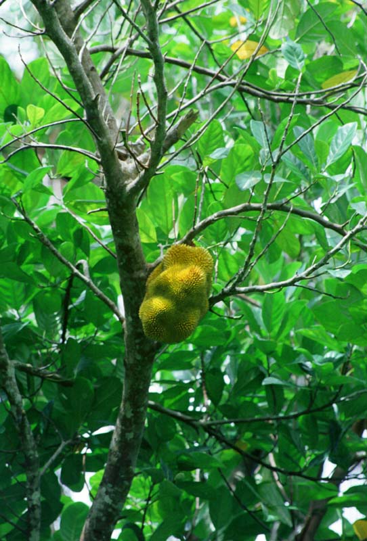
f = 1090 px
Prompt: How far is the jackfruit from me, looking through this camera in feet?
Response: 10.3 feet

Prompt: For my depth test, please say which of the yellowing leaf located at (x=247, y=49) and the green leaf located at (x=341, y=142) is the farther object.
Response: The yellowing leaf

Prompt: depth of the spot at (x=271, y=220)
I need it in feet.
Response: 12.4 feet

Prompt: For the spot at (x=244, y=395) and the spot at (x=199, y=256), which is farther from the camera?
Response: The spot at (x=244, y=395)

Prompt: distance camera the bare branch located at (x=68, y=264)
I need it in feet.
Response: 11.4 feet

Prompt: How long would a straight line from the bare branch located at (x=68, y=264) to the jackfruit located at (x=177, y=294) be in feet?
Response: 1.7 feet

